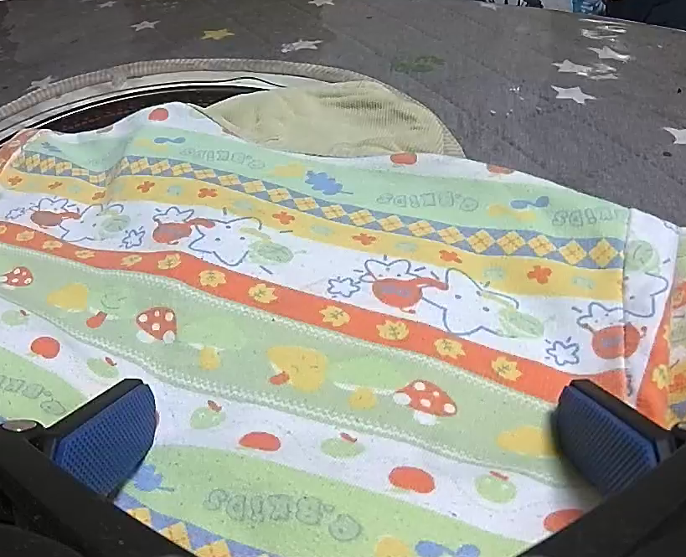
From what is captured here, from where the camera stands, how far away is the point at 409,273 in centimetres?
18.4

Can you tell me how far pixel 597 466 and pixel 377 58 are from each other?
30.6 cm

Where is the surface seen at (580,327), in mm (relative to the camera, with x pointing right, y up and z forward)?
(67, -14, 166)

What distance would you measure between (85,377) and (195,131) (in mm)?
123

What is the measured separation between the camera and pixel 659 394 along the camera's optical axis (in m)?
0.145

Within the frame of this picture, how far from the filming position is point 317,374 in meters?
0.156

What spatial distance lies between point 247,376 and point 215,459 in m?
0.027

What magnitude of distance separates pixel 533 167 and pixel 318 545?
196mm

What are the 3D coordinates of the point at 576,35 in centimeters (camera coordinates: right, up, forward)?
(16.9, 17.4, 40.4)

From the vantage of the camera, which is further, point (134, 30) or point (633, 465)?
point (134, 30)

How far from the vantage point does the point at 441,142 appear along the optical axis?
0.245 meters

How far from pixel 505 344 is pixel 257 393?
0.222ft

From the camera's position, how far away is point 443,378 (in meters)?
0.157

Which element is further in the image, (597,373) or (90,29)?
(90,29)

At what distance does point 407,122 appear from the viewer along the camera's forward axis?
255 mm

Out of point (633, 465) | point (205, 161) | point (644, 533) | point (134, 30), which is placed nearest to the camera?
point (644, 533)

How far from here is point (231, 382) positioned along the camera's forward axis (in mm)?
155

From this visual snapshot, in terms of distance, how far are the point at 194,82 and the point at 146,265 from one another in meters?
0.200

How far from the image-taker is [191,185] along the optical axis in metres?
0.216

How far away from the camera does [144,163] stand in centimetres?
23.1

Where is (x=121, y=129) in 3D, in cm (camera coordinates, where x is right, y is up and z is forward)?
(-9.8, 6.5, 25.8)

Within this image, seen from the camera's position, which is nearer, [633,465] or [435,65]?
[633,465]

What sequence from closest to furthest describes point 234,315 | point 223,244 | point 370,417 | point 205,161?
point 370,417
point 234,315
point 223,244
point 205,161
